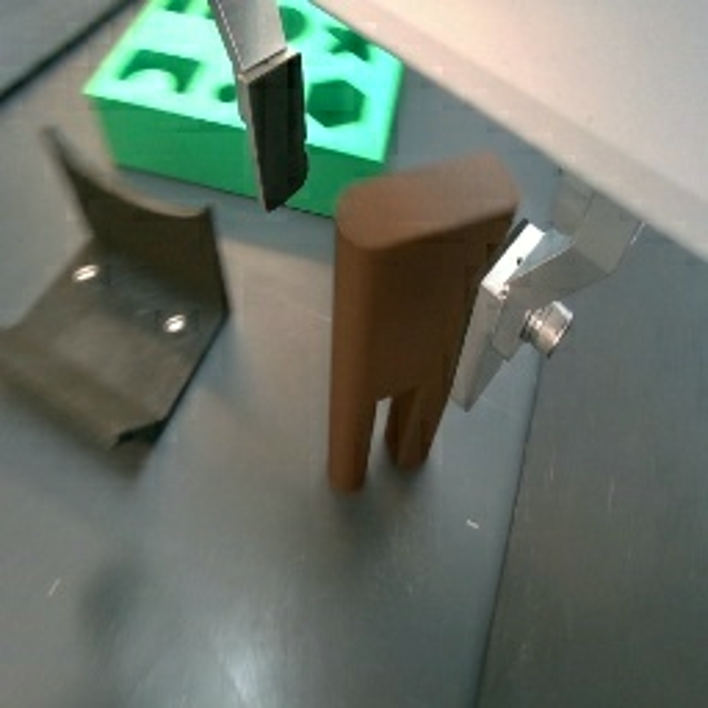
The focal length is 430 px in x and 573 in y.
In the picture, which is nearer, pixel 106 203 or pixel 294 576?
pixel 294 576

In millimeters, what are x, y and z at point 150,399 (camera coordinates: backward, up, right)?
(-266, -21, -121)

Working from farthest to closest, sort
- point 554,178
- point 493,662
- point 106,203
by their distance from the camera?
point 554,178, point 106,203, point 493,662

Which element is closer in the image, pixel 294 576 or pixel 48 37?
pixel 294 576

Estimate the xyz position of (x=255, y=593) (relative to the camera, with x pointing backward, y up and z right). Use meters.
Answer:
(-0.229, -0.096, -0.048)

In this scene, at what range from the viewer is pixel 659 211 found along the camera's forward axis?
0.064 meters

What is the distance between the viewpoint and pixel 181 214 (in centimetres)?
25.7

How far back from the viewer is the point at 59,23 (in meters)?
0.429

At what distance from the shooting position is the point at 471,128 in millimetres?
416

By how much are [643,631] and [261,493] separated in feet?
0.622

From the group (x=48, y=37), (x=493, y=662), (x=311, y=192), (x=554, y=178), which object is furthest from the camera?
(x=48, y=37)

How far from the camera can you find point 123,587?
0.743 feet

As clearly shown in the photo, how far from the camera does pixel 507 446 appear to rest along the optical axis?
274 mm

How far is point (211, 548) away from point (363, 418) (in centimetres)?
10.8

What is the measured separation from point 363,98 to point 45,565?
0.320 m

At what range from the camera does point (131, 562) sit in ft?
0.761

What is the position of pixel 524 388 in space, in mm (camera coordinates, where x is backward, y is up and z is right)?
(-293, -18, 121)

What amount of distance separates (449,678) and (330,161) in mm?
260

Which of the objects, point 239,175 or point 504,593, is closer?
point 504,593

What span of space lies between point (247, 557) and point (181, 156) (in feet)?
0.803

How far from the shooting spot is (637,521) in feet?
0.651

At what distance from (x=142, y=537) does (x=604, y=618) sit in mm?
232

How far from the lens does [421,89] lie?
0.441 m
